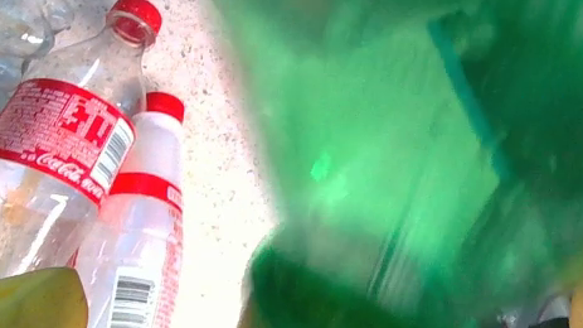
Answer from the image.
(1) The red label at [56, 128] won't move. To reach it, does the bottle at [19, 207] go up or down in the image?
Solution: up
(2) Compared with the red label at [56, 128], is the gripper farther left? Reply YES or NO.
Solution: NO
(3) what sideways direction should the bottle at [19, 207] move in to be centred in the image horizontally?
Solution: right
